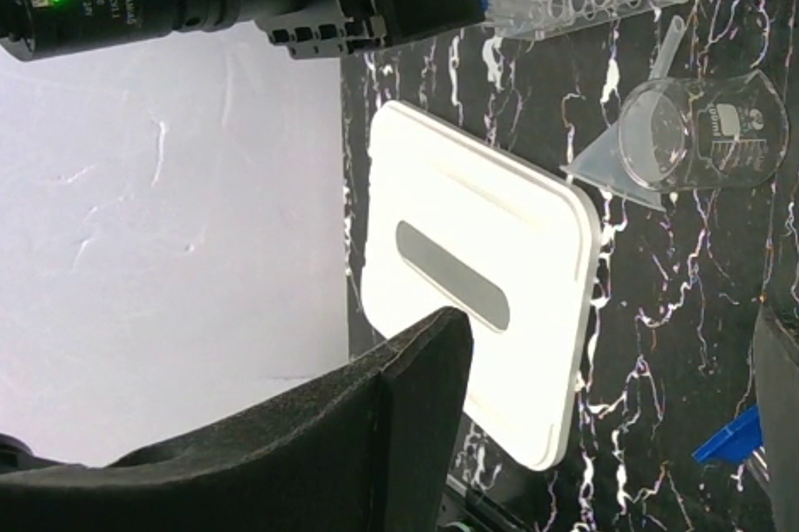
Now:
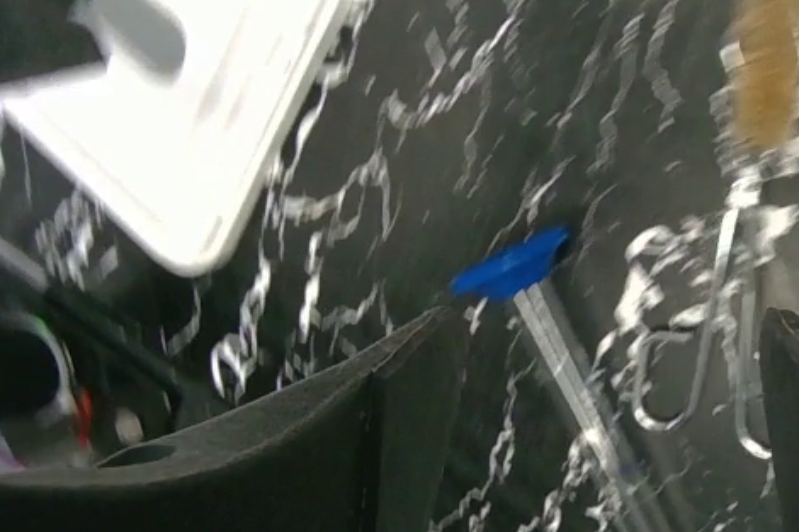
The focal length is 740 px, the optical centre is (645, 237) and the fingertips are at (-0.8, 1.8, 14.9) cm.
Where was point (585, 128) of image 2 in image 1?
[779, 301]
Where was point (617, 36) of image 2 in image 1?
[782, 222]
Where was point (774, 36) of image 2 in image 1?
out of view
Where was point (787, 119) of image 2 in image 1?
out of view
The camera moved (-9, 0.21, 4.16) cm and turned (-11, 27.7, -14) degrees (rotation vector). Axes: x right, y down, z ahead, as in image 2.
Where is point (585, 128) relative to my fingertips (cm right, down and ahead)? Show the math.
Match in image 1: (779, 301)
Lens distortion: small
With the camera's turn undone = (779, 301) rotated by (11, -27.7, 14) degrees = (413, 143)
Parallax in x = 413 - 585 = -172 px
Pixels from centre = 413 - 645 = -232 px
Depth = (focal length · move right - pixels from centre · move ahead) / parallax = (740 · (-9) - (-232) · 4.16) / (-172) = (-6660 - (-965.12)) / (-172) = -5694.88 / (-172) = 33.1 cm
Right of the camera = (x - centre x) · depth / focal length = (585 - 645) · 33.1 / 740 = -2.7 cm
Down from the camera = (y - centre y) · depth / focal length = (128 - 237) · 33.1 / 740 = -4.9 cm
From the fingertips = (right, down, depth) - fingertips = (-2.7, -4.9, 33.1) - (-0.8, 1.8, 14.9) = (-1.9, -6.7, 18.2) cm
Would closing now pinch that exact spot? no
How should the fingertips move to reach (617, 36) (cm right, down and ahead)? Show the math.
Match in image 1: (782, 222)
Lens distortion: small
With the camera's turn undone = (782, 222) rotated by (11, -27.7, 14) degrees = (436, 63)
Parallax in x = 436 - 617 = -181 px
Pixels from centre = 436 - 645 = -209 px
Depth = (focal length · move right - pixels from centre · move ahead) / parallax = (740 · (-9) - (-209) · 4.16) / (-181) = (-6660 - (-869.44)) / (-181) = -5790.56 / (-181) = 32.0 cm
Right of the camera = (x - centre x) · depth / focal length = (617 - 645) · 32.0 / 740 = -1.2 cm
Down from the camera = (y - centre y) · depth / focal length = (36 - 237) · 32.0 / 740 = -8.7 cm
From the fingertips = (right, down, depth) - fingertips = (-1.2, -8.7, 32.0) - (-0.8, 1.8, 14.9) = (-0.4, -10.5, 17.1) cm
Would closing now pinch that exact spot? no
